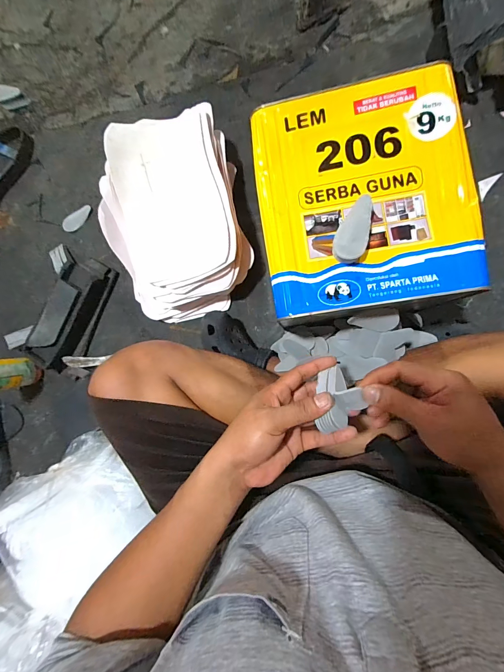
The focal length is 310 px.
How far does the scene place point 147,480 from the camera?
0.401 metres

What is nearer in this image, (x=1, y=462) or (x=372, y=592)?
(x=372, y=592)

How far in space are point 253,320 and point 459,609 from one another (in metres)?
0.470

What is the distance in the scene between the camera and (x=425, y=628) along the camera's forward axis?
204mm

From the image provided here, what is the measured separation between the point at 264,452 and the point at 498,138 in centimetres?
66.1

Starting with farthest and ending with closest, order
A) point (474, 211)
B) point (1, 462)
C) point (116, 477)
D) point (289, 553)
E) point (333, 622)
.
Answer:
point (1, 462) > point (116, 477) > point (474, 211) > point (289, 553) > point (333, 622)

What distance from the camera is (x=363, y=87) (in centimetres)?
35.2

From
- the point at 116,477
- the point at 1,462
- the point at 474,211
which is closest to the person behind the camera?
the point at 474,211

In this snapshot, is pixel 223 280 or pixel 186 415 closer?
pixel 186 415

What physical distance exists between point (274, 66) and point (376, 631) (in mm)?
838

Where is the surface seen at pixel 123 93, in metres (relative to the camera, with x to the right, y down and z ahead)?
(-0.280, -0.527, 0.670)

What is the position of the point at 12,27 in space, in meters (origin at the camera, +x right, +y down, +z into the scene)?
(-0.552, -0.711, 0.710)

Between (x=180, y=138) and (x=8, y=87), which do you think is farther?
(x=8, y=87)

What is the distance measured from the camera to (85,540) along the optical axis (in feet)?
1.486

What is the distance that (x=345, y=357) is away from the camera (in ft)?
1.487

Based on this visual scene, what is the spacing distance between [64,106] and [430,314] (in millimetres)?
879

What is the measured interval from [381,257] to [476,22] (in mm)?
415

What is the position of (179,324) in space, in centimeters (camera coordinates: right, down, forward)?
(-14.8, -2.3, 62.7)

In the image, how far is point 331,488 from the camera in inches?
13.54

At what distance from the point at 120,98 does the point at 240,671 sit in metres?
0.910

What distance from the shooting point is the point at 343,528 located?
0.966 ft

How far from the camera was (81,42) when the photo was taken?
678 mm

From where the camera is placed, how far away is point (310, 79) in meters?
0.590
